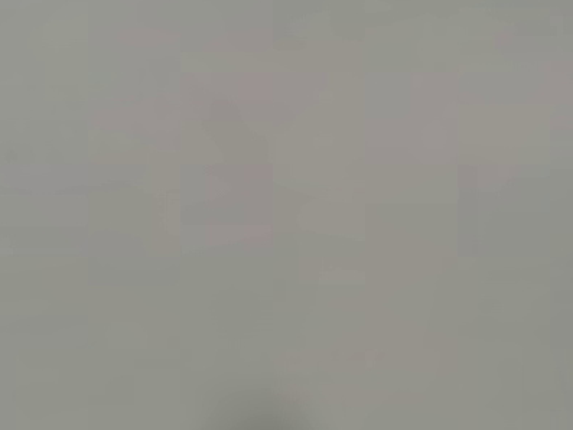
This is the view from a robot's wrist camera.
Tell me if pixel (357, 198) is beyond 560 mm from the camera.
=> no
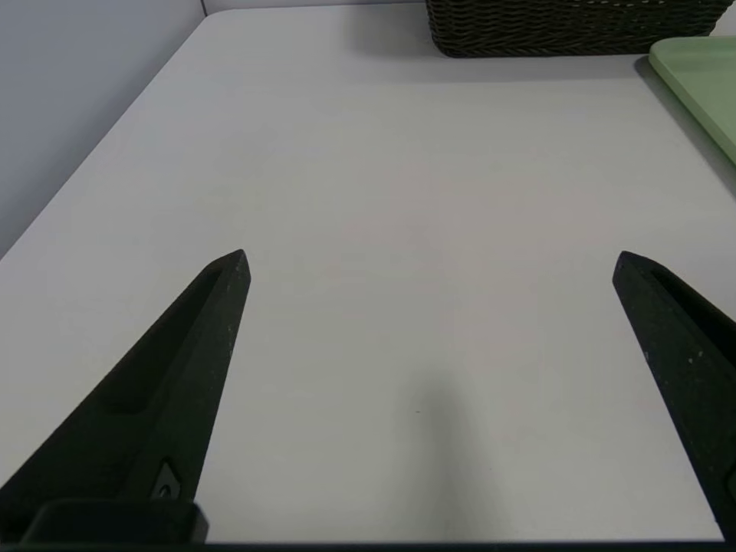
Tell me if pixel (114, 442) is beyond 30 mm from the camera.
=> yes
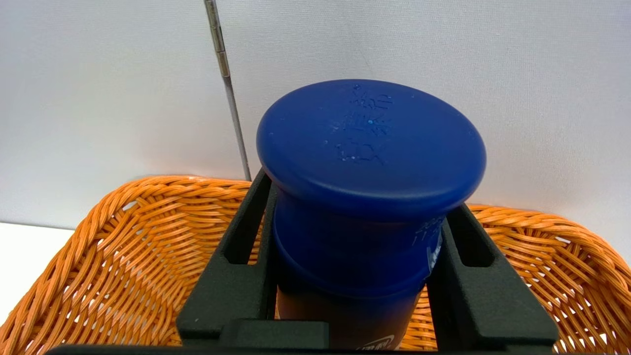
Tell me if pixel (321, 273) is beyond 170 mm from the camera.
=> no
